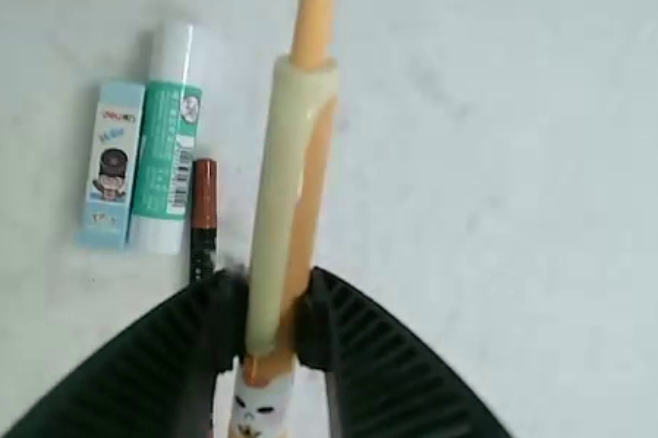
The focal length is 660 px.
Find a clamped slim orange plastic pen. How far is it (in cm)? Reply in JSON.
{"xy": [304, 73], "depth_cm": 11.5}
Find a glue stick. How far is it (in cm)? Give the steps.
Position in the image: (183, 46)
Edges: (153, 253), (186, 24)
Size in the image = sqrt((186 - 153)^2 + (253 - 24)^2) = 231 px
Physical size ≈ 8.2 cm
Distance from the camera = focal length * physical size / size in the image = 660 * 8.2 / 231 = 23.4 cm
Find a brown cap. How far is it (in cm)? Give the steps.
Position in the image: (207, 169)
Edges: (203, 158), (203, 227)
Size in the image = 227 - 158 = 69 px
Physical size ≈ 2.6 cm
Distance from the camera = focal length * physical size / size in the image = 660 * 2.6 / 69 = 24.9 cm
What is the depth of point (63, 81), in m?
0.25
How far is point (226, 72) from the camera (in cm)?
25.6
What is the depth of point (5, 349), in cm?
24.9
